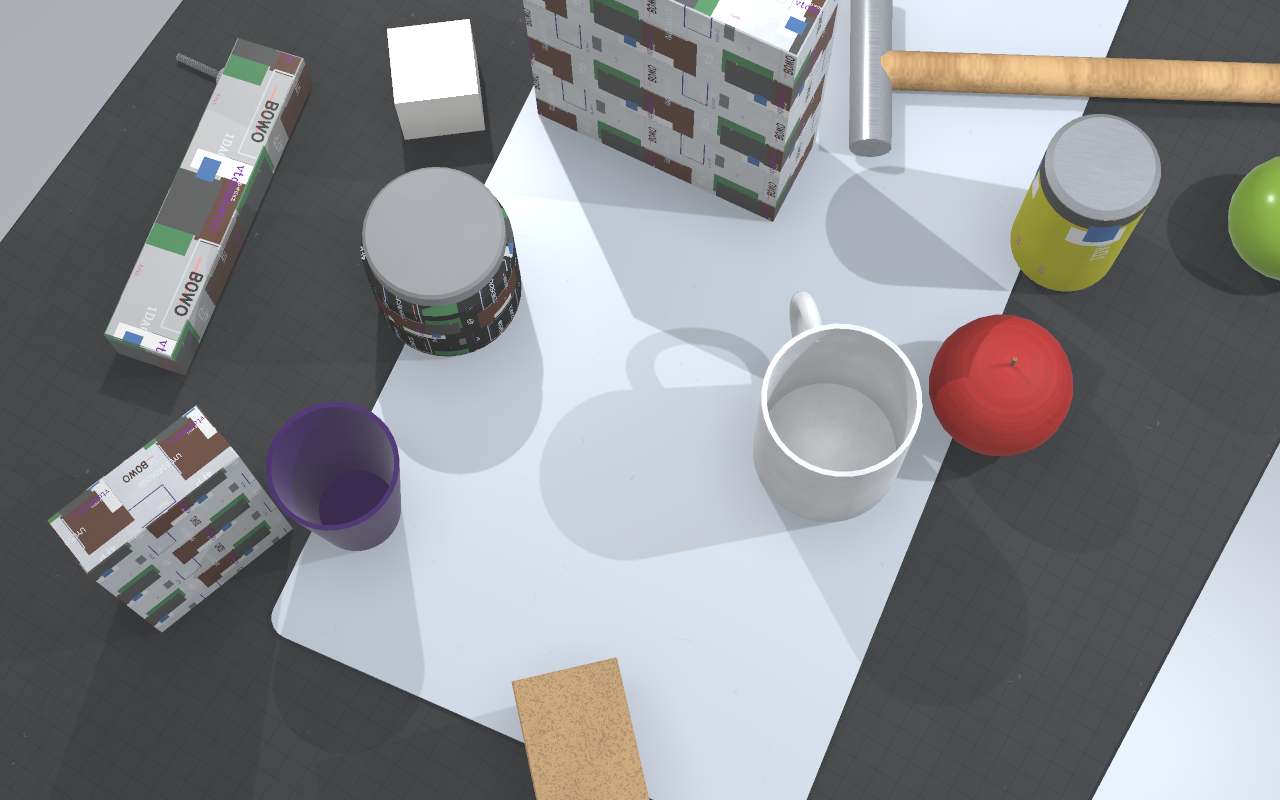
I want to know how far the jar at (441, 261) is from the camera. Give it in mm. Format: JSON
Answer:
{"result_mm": 1119}
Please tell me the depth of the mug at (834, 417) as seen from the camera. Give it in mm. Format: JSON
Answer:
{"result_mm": 1187}
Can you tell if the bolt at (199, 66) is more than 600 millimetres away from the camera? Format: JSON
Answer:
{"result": true}
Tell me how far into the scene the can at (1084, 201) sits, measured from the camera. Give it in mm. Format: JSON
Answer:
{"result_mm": 1101}
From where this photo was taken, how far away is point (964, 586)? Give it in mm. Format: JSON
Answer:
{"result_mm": 1161}
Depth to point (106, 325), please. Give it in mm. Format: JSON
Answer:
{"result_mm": 1215}
